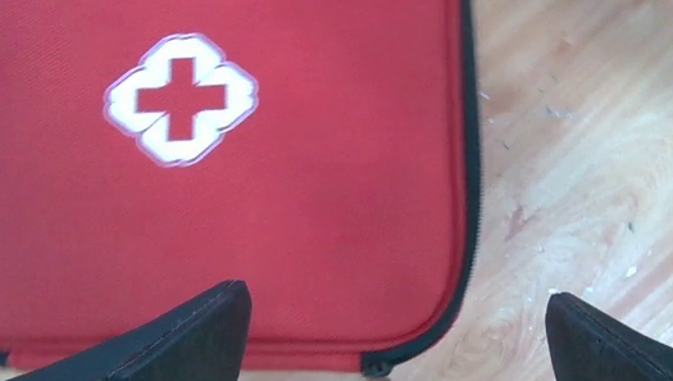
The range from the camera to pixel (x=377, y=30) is 9.8 inches.
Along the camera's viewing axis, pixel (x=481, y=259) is 12.4 inches out.
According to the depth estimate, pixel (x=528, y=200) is 12.4 inches from the camera.
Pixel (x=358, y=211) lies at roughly 9.3 inches from the camera.
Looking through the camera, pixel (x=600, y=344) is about 4.0 inches away.
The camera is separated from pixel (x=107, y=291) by 9.6 inches.
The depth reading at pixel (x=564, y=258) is 12.1 inches.
